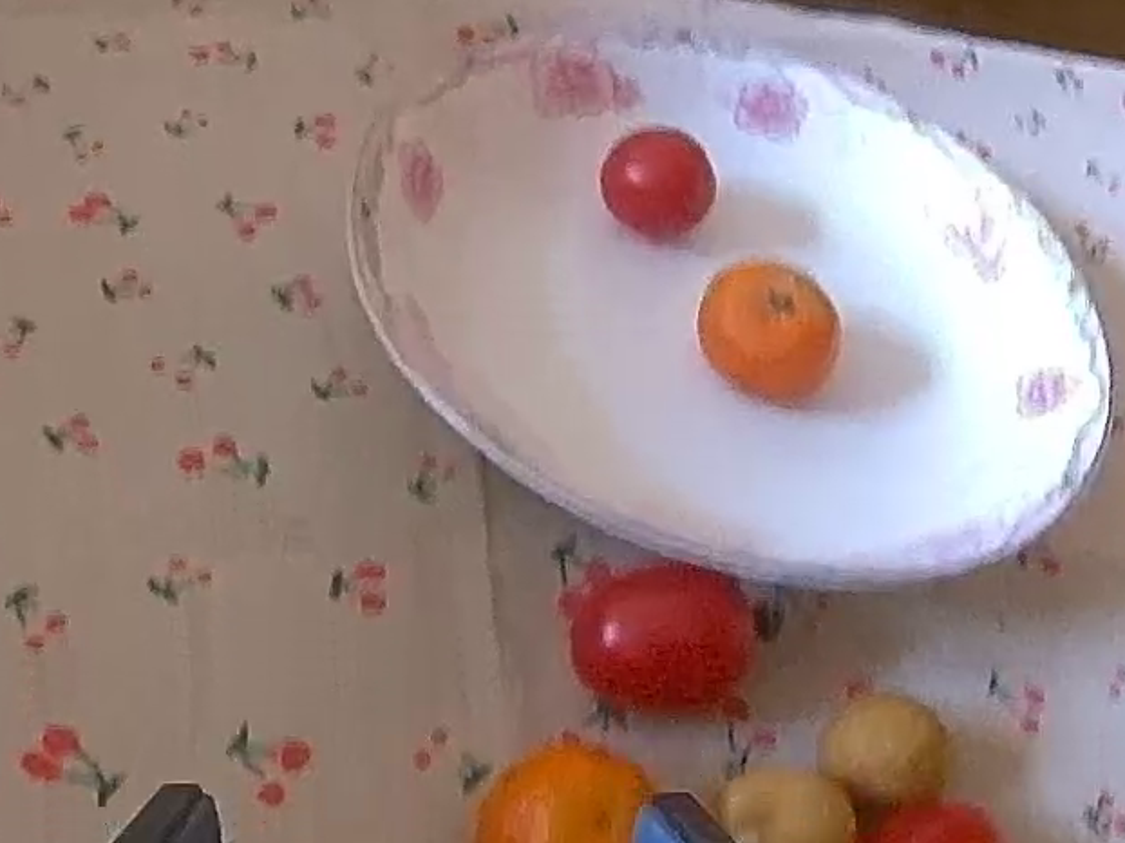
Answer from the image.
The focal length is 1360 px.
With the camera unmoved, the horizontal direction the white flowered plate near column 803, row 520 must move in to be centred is left.
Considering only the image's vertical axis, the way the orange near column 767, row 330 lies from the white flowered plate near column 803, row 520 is up.
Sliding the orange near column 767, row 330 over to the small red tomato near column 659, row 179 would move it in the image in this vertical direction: up.
